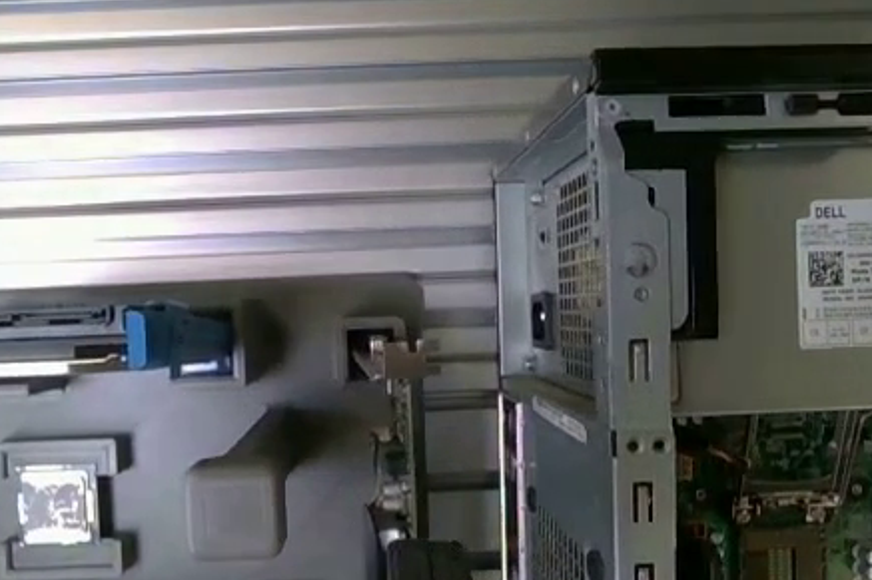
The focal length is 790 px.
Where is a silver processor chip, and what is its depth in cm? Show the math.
Location: (56, 493)
Opposite edges: (18, 505), (96, 505)
Size in pixels = 96 − 18 = 78 px
True size ≈ 3.6 cm
Depth = focal length × true size ÷ size in pixels = 790 × 3.6 ÷ 78 = 36.5 cm
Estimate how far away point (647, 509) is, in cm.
20.8
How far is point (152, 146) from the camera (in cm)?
37.7
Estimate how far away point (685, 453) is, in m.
0.363
